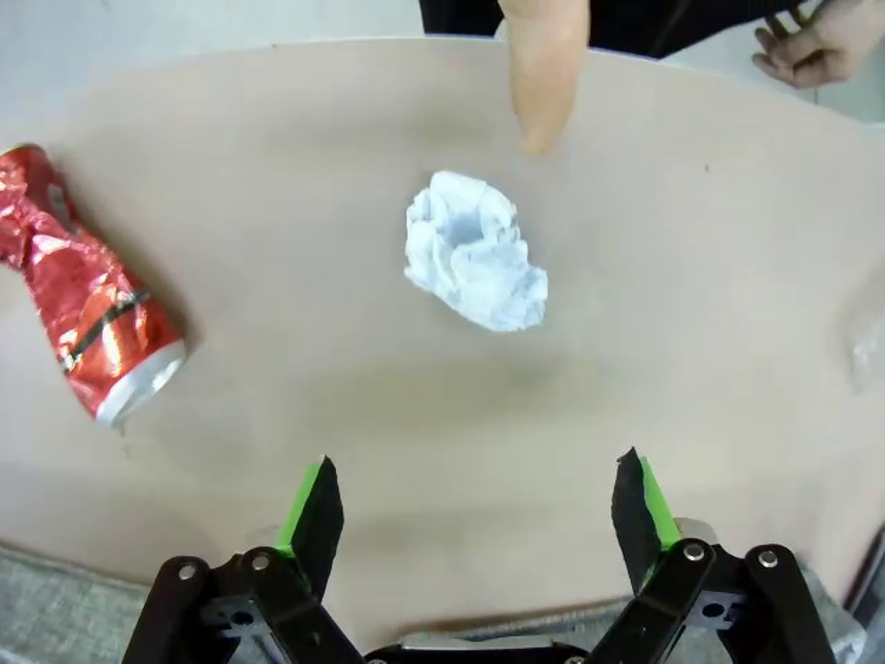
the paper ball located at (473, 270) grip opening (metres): 0.062
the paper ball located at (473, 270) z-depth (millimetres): 173
